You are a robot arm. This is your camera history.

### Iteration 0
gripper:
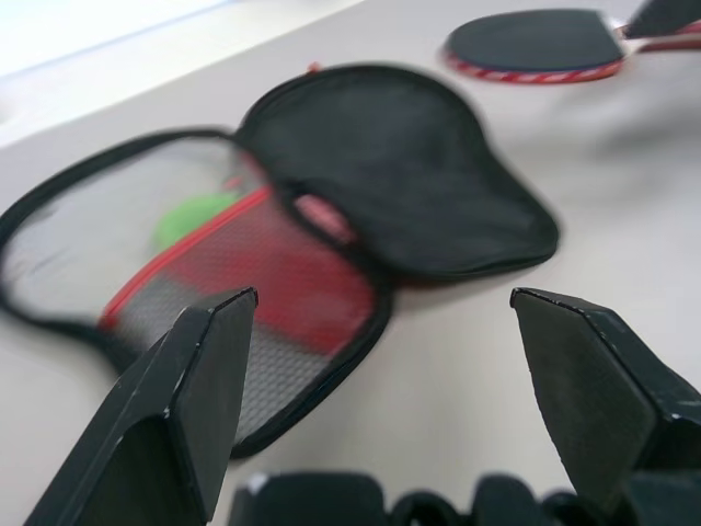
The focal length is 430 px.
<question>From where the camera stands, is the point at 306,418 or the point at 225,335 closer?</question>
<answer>the point at 225,335</answer>

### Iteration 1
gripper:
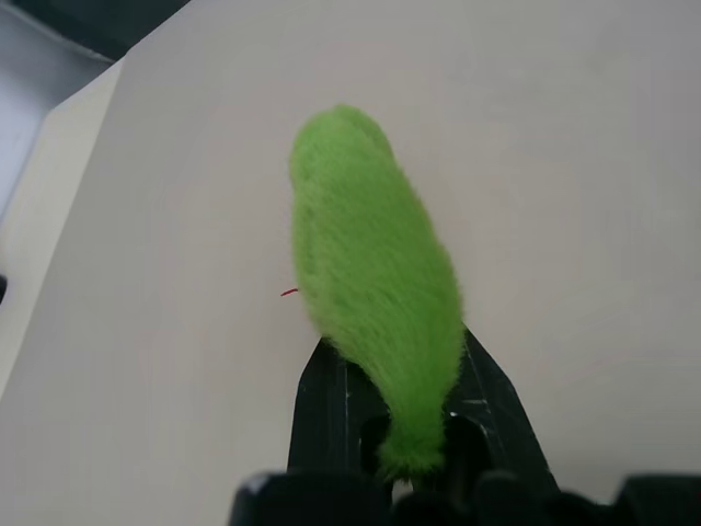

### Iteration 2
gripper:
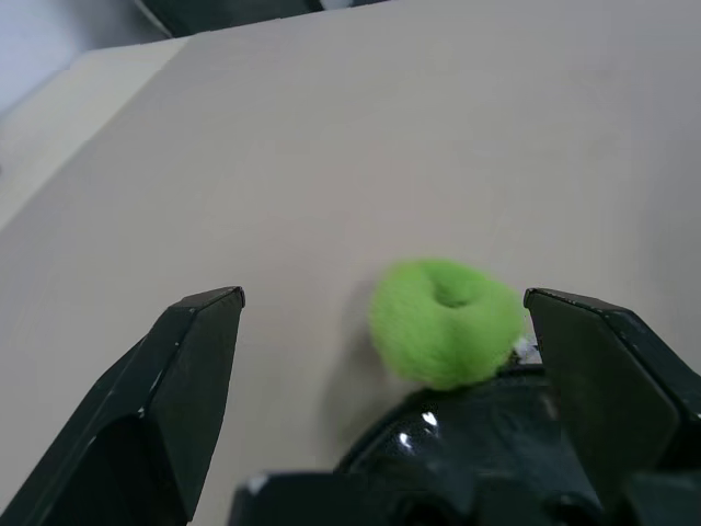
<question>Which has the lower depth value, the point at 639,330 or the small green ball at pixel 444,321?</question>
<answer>the point at 639,330</answer>
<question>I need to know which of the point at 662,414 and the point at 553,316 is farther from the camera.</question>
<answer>the point at 553,316</answer>
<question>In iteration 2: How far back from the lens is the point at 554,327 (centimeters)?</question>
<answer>9.2 centimeters</answer>
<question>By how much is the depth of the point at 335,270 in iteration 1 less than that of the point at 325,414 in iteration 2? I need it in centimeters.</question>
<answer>11.3 centimeters</answer>
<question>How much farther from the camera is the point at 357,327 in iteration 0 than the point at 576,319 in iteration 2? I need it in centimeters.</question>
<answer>11.9 centimeters</answer>
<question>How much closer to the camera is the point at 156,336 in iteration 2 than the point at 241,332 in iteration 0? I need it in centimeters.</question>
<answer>2.2 centimeters</answer>
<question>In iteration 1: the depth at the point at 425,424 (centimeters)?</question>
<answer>6.0 centimeters</answer>
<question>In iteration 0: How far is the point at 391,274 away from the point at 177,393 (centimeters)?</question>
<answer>16.7 centimeters</answer>
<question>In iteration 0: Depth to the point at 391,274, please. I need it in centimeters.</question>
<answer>22.1 centimeters</answer>
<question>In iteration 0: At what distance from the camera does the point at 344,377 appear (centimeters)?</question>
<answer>19.2 centimeters</answer>
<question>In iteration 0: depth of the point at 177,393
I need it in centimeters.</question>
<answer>6.1 centimeters</answer>
